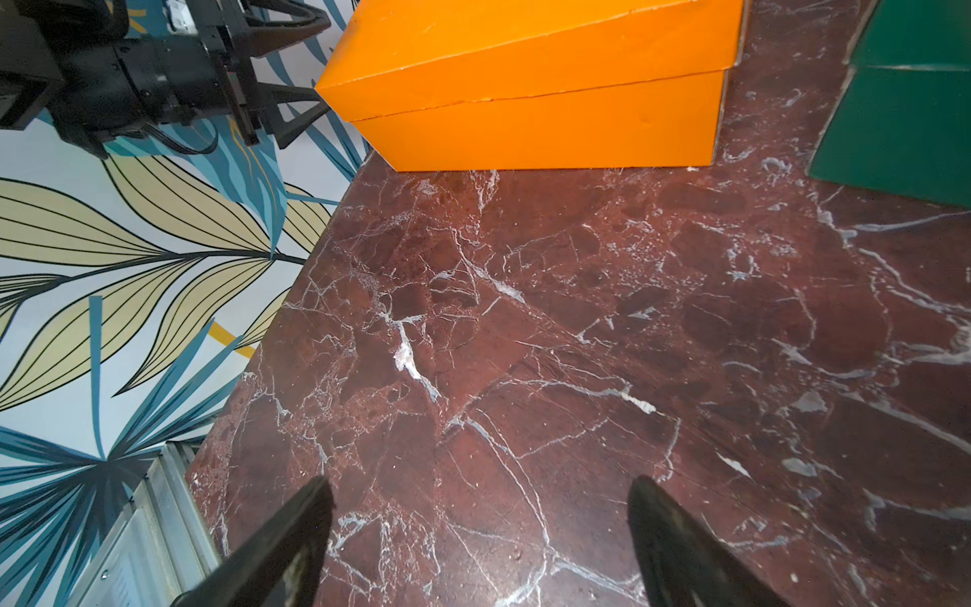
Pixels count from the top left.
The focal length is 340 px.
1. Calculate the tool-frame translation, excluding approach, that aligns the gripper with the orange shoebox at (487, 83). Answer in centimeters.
Move the gripper 0.5 cm to the right and 10.8 cm up.
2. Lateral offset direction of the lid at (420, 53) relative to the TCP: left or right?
Going by the photo, left.
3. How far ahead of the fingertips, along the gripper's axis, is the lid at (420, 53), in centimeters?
Approx. 24.9 cm.
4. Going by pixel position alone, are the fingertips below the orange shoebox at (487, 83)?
Yes.
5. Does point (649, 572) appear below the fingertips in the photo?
Yes.
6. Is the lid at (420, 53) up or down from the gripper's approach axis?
To aim directly at the lid at (420, 53), the end effector must shift, in its own frame, up.
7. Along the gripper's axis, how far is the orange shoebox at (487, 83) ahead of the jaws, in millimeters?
Approx. 226 mm.
